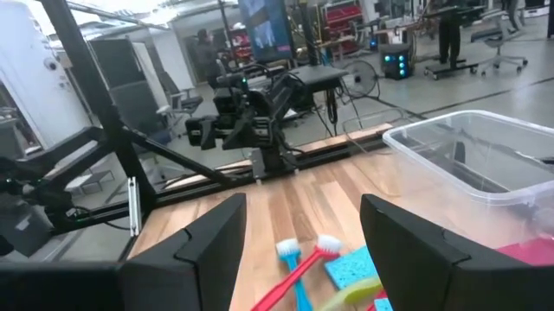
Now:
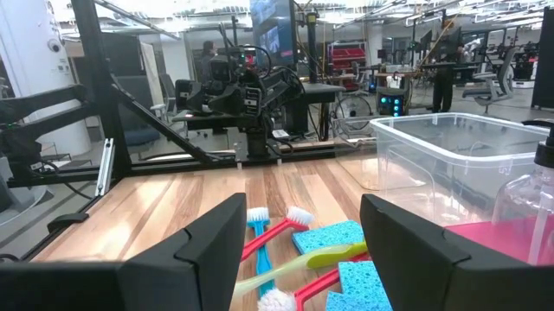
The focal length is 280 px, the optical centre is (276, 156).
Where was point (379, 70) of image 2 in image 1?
[378, 26]
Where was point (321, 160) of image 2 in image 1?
[336, 161]
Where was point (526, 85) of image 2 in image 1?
[540, 12]
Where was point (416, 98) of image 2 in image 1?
[421, 49]
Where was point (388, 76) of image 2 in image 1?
[389, 32]
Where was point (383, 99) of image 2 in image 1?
[387, 58]
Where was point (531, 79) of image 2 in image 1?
[545, 5]
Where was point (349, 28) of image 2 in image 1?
out of view
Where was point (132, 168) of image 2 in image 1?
[158, 200]
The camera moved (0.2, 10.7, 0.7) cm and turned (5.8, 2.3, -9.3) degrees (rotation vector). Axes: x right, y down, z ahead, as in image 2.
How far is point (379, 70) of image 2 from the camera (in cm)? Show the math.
In image 1: (378, 26)
Lens distortion: small
With the camera's turn undone = (378, 26) rotated by (-5.8, -2.3, 9.3) degrees = (378, 77)
Shift in y = 77 - 70 = 7 px, too small to triangulate
Depth ≈ 465.5 cm
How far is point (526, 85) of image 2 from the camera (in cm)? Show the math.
In image 1: (540, 12)
Lens distortion: small
With the camera's turn undone = (540, 12) rotated by (-5.8, -2.3, 9.3) degrees = (526, 90)
Shift in y = 90 - 85 = 5 px, too small to triangulate
Depth ≈ 476.8 cm
